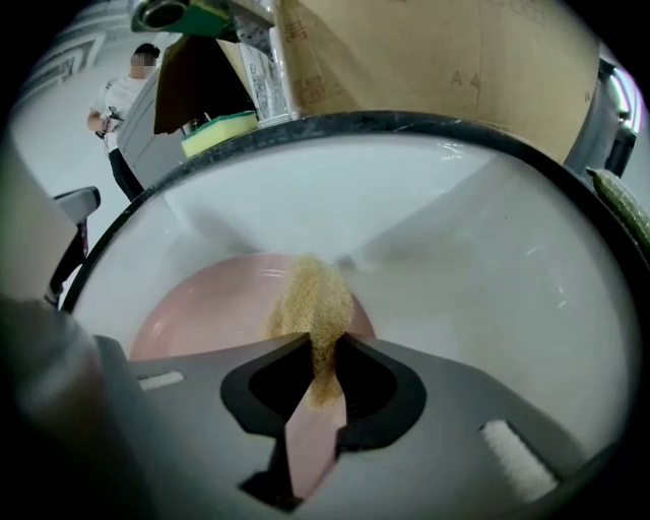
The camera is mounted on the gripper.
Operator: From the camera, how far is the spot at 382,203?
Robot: Looks like 11.7 cm.
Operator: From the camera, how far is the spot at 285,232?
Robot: Looks like 16.2 cm.
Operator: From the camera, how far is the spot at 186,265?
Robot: Looks like 18.5 cm.
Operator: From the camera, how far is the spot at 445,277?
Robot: Looks like 10.4 cm.
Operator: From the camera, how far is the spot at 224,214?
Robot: Looks like 16.4 cm.
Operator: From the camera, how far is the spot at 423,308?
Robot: Looks like 10.7 cm.
